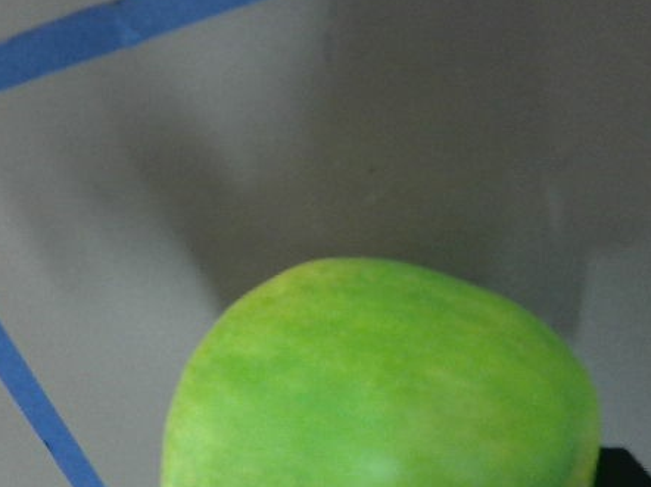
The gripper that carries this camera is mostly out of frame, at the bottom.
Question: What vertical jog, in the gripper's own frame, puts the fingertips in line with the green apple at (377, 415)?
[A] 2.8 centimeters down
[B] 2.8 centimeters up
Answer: B

